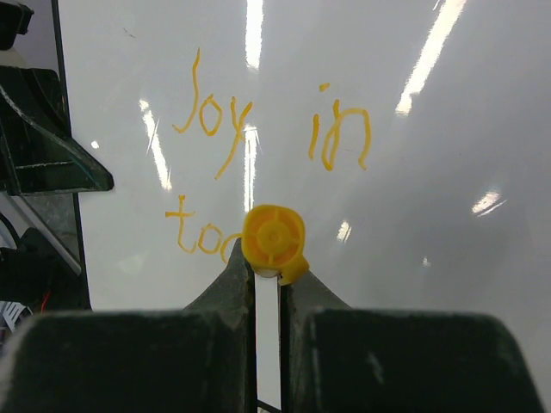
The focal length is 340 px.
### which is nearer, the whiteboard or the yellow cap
The yellow cap.

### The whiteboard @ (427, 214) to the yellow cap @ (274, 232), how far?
Roughly 0.12 m.

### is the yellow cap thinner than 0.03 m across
Yes.

